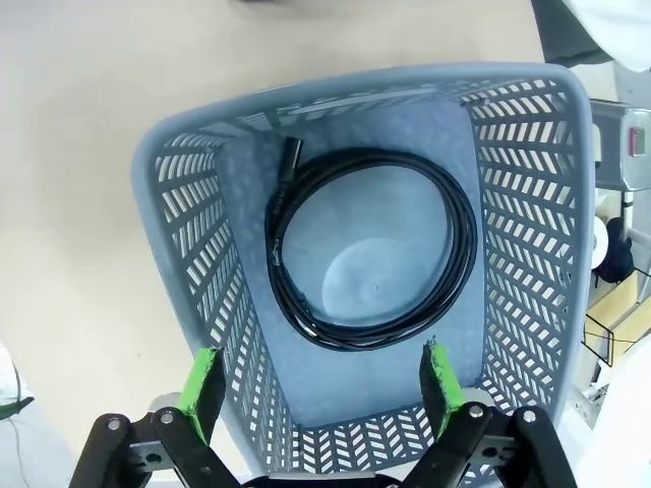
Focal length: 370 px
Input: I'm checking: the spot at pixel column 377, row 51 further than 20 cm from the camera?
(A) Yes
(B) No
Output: (A) Yes
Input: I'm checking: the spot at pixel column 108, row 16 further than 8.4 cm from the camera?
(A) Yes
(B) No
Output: (A) Yes
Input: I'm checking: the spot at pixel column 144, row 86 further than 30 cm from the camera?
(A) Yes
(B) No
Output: (B) No
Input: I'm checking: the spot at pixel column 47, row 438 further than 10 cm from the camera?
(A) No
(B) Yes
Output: (B) Yes
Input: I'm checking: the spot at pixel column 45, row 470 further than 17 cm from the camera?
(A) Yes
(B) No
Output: (A) Yes
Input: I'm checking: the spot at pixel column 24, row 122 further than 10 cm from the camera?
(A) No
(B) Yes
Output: (B) Yes
